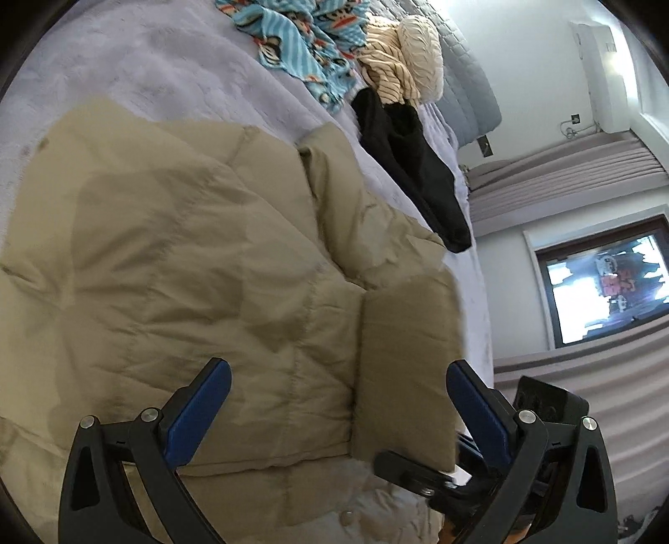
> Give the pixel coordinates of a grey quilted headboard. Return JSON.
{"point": [472, 92]}
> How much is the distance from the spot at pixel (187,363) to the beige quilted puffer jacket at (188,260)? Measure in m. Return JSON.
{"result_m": 0.051}
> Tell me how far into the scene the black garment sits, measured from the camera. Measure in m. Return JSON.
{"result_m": 0.477}
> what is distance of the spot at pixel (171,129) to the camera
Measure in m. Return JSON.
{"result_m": 0.123}
